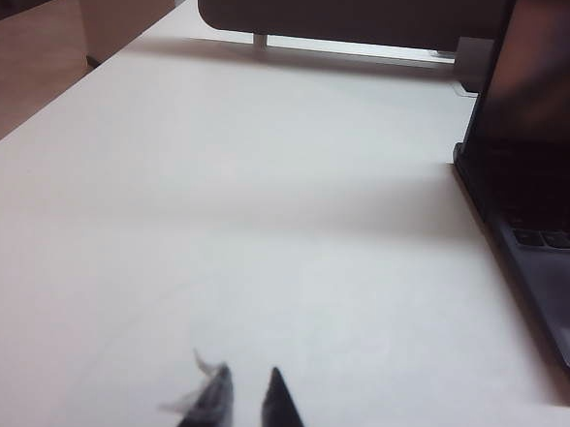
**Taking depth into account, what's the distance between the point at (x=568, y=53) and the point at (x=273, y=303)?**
Around 0.323 metres, point to point.

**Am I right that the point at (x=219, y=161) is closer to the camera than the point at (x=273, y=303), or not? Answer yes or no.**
No

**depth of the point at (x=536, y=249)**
0.312 metres or so.

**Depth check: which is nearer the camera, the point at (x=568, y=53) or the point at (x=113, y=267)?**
The point at (x=113, y=267) is the nearer one.

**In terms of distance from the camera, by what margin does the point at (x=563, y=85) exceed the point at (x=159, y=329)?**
By about 0.118 metres.

